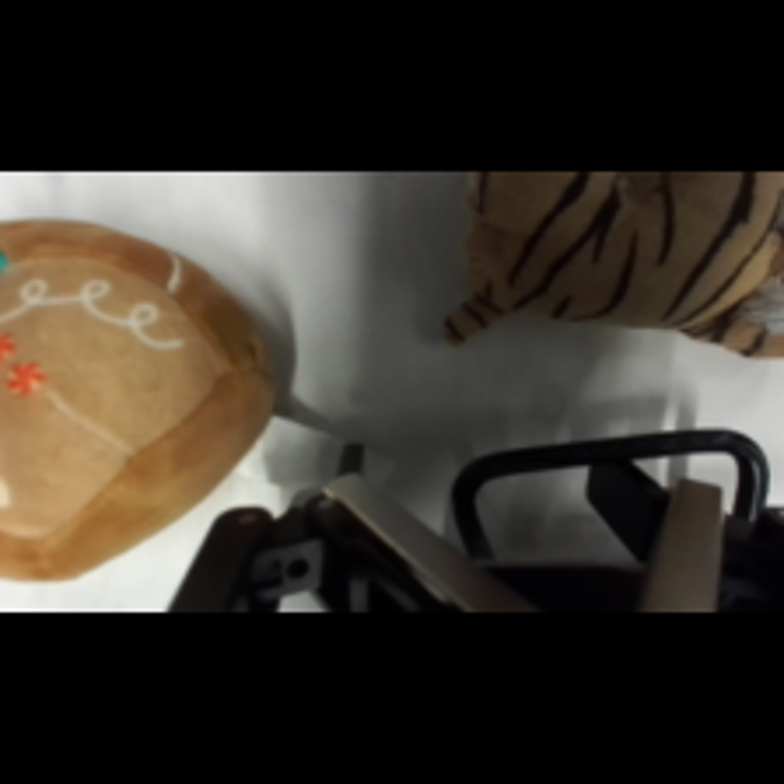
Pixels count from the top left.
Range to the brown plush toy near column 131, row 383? About 96 millimetres from the camera.
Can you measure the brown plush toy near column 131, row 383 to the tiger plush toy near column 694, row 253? About 141 millimetres apart.
